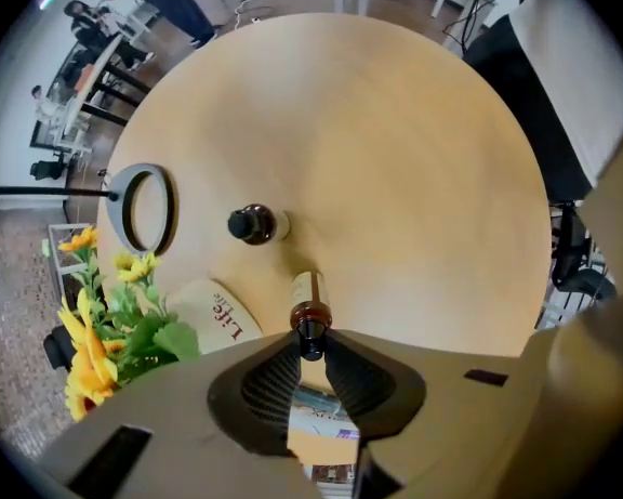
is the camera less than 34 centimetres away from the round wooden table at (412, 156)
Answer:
yep
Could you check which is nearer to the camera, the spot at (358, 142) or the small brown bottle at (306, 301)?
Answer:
the small brown bottle at (306, 301)
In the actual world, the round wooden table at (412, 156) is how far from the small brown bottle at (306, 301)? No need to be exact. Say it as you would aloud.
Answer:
eighteen centimetres
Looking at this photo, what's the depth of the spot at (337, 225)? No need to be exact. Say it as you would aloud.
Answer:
seventeen centimetres
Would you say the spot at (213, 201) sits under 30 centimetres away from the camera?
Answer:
yep
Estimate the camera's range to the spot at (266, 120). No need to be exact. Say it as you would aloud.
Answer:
sixteen centimetres
